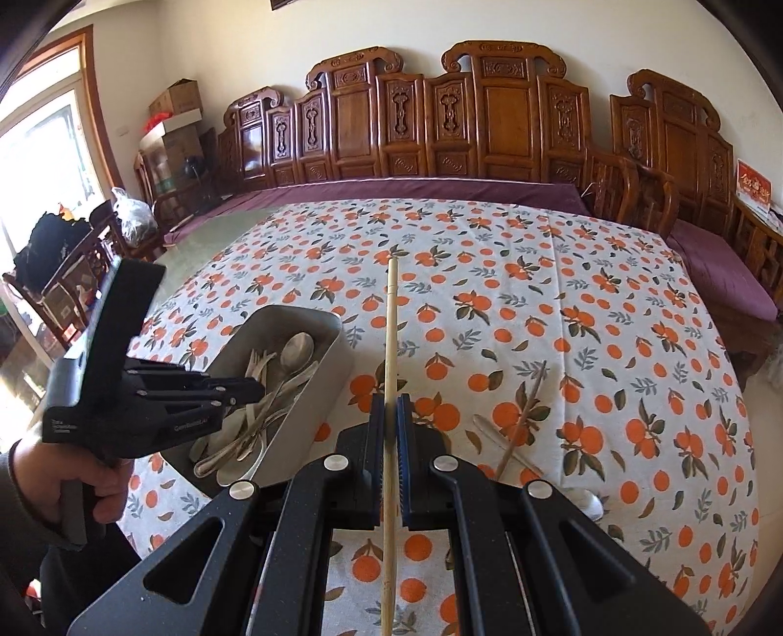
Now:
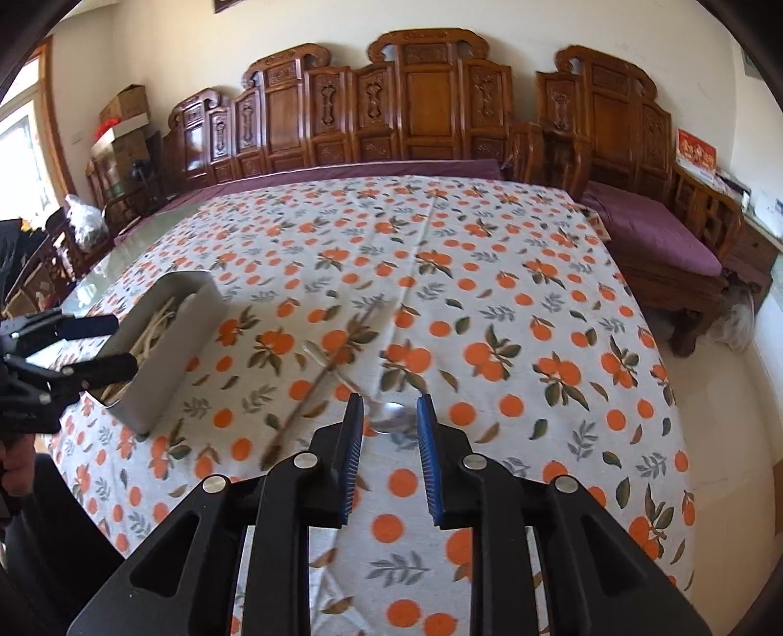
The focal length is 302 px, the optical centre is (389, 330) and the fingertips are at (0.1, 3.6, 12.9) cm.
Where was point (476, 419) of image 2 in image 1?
[639, 496]
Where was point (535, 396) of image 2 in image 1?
[676, 470]
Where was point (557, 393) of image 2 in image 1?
[689, 466]
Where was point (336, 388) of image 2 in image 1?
[520, 473]
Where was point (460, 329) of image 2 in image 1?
[619, 403]
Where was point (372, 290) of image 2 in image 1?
[530, 353]
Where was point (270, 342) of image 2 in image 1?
[428, 413]
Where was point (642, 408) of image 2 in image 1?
[737, 473]
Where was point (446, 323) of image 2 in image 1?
[607, 397]
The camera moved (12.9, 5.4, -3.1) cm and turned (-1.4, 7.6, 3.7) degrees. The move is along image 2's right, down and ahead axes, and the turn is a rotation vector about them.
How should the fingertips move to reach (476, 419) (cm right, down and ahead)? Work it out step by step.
Same point in image 1: (639, 496)
Lens distortion: too large to triangulate
Depth by eye ≈ 21.9 cm
Right of the camera ≈ 6.7 cm
Down from the camera ≈ 6.8 cm
Offset = (right, down, depth) − fingertips = (6.7, 6.8, 21.9) − (0.1, 3.6, 12.9) = (6.6, 3.2, 9.0) cm
Would closing now pinch that exact spot? no
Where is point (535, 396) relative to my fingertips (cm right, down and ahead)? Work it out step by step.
Same point in image 1: (676, 470)
Lens distortion: too large to triangulate
Depth by eye ≈ 22.6 cm
Right of the camera ≈ 12.1 cm
Down from the camera ≈ 5.5 cm
Offset = (right, down, depth) − fingertips = (12.1, 5.5, 22.6) − (0.1, 3.6, 12.9) = (12.0, 1.9, 9.7) cm
Would closing now pinch that exact spot? no
